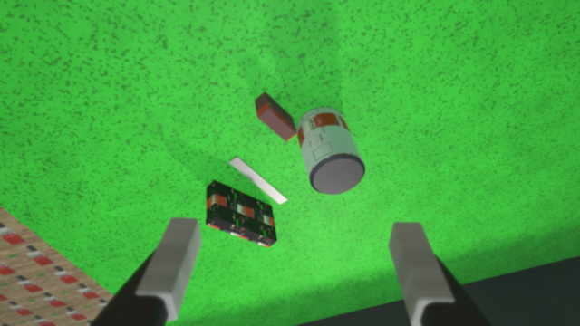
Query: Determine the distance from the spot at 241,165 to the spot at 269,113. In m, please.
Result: 0.13 m
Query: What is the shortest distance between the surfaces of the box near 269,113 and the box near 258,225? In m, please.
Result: 0.15 m
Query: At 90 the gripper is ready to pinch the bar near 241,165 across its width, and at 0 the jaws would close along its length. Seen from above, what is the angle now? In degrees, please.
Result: 56°
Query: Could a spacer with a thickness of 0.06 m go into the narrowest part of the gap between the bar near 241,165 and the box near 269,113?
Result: yes
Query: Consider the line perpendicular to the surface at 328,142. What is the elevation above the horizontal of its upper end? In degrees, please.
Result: 0°
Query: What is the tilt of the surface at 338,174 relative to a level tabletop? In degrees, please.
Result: 0°
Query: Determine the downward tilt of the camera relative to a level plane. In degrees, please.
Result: 46°
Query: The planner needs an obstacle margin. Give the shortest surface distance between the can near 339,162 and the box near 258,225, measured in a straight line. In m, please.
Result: 0.14 m
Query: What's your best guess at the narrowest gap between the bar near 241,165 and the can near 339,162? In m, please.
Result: 0.09 m
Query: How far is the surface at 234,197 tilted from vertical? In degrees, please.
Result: 0°
